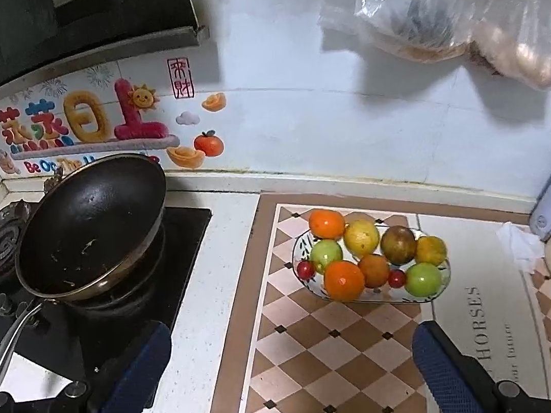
Viewed in portrait after a clockwise quarter-turn, does the black frying pan at pixel 88,233 lie toward the bottom or top? top
To slide the black frying pan at pixel 88,233 to the horizontal centre of the photo, which way should it move, left or right? right
